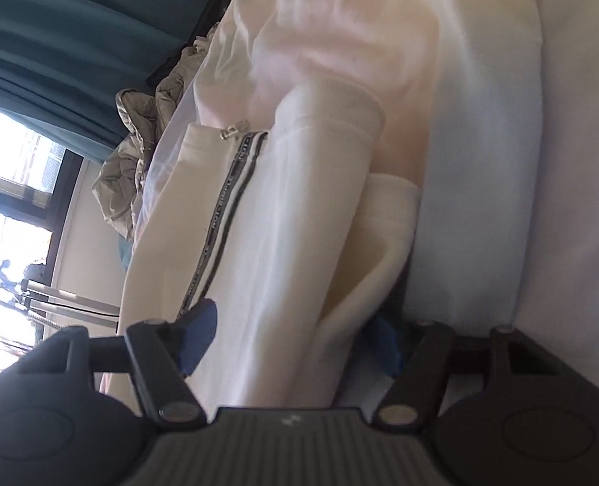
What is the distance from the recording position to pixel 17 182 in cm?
134.2

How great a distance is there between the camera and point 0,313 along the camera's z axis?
1497 millimetres

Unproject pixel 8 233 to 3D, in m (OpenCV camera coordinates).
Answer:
(-1.417, -0.019, 1.398)

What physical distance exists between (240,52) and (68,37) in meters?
1.24

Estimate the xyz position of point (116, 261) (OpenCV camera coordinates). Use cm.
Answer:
(-80.1, 9.2, 148.8)

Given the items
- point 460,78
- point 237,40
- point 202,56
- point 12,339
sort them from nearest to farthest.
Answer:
point 460,78 < point 237,40 < point 202,56 < point 12,339

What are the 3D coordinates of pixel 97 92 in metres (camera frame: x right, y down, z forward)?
(-0.790, -0.576, 1.206)

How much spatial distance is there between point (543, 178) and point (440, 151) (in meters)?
0.04

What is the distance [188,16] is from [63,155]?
2.660 ft

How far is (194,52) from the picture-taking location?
1.00 m

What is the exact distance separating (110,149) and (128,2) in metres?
0.62

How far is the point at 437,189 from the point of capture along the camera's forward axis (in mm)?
120

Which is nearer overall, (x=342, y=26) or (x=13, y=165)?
(x=342, y=26)

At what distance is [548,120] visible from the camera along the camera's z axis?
0.10 metres

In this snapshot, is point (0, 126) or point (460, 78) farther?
point (0, 126)

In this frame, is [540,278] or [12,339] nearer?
[540,278]

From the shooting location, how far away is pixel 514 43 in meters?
0.11

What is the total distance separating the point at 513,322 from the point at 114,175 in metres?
1.29

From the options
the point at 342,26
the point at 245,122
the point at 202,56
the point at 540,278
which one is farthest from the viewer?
the point at 202,56

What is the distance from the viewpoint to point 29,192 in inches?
54.13

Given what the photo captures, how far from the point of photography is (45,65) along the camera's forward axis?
1068mm

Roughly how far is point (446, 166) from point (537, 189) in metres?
0.03

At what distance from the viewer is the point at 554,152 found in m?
0.10
